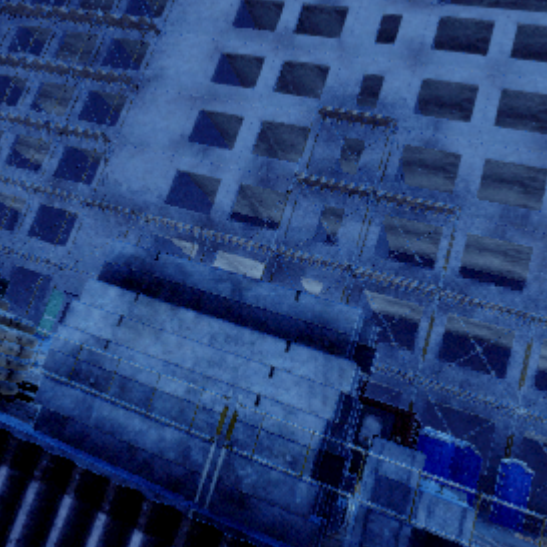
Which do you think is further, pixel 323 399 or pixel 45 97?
pixel 45 97

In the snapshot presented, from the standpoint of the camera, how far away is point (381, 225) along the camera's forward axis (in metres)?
32.9

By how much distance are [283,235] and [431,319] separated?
8.71 m

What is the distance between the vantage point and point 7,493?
8217 millimetres

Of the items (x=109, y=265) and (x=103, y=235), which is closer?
(x=109, y=265)

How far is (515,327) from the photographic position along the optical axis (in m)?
30.2

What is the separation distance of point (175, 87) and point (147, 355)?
31.7m

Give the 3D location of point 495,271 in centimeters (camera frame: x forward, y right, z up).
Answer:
(3817, 1254, 36)

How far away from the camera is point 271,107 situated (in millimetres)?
35854

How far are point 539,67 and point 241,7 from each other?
1813 cm

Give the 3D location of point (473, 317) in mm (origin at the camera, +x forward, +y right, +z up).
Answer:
(30689, 9007, -1800)

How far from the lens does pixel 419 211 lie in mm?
32201

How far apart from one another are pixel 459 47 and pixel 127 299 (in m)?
34.7

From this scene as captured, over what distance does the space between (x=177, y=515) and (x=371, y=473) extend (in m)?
2.27

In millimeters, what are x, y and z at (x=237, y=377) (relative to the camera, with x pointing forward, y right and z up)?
(8551, -500, -1302)

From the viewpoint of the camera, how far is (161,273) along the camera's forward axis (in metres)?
9.86

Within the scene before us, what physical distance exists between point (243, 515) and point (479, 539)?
37.9 feet

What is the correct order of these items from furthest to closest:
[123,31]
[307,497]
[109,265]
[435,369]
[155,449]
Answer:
[123,31] → [435,369] → [109,265] → [155,449] → [307,497]

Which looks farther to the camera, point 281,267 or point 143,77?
point 143,77

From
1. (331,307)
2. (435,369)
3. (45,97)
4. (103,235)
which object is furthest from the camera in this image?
(45,97)

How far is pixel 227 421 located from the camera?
8.46 metres

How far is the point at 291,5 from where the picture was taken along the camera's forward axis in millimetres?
37306

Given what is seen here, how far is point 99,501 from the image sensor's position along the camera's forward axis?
792 cm
